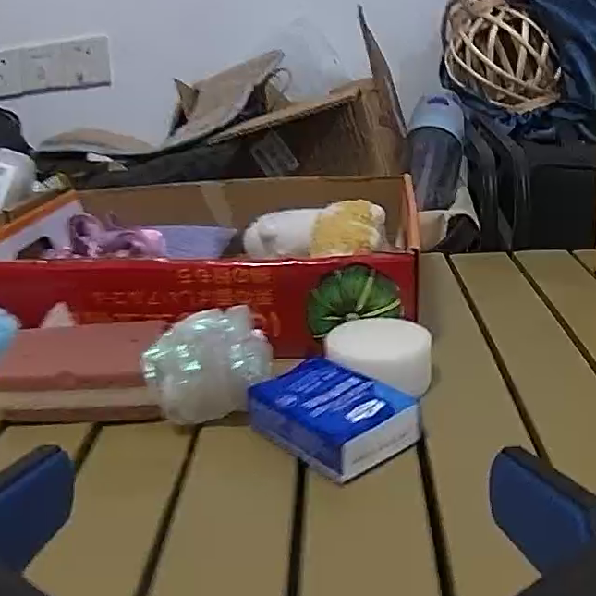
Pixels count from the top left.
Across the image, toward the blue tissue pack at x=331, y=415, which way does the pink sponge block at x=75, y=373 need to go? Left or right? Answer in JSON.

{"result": "right"}

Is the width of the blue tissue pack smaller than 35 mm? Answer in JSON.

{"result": false}

